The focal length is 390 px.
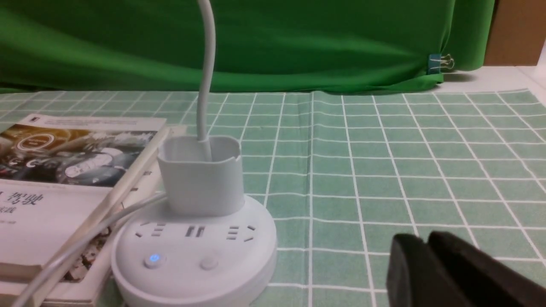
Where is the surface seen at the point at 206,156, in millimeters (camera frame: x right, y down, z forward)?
(-64, -4, 330)

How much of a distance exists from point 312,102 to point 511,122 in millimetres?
284

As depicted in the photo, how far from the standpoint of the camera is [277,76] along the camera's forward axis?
2.201 ft

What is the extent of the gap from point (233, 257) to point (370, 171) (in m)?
0.213

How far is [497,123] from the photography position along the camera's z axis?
1.778 feet

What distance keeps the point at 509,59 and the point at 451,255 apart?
78.5cm

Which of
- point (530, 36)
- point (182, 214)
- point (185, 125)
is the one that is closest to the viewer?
point (182, 214)

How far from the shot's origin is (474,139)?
50.7cm

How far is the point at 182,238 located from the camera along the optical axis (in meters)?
0.316

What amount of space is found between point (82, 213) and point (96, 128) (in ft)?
0.552

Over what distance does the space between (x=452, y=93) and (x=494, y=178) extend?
248 millimetres

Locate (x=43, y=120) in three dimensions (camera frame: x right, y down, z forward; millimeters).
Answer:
(-300, -51, 491)

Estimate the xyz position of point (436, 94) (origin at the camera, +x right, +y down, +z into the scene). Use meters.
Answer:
(0.253, -0.107, 0.632)

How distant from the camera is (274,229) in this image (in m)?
0.328

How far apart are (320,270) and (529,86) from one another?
556 millimetres

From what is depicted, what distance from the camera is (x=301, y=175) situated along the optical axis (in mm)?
440

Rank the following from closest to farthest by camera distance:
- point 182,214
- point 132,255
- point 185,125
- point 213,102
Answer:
point 132,255, point 182,214, point 185,125, point 213,102

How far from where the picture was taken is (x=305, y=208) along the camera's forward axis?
39.0cm

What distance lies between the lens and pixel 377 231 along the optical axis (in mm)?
359

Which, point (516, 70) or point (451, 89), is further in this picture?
point (516, 70)

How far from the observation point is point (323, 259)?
0.331 m

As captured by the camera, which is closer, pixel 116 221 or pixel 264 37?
pixel 116 221

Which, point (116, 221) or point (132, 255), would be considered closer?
point (132, 255)
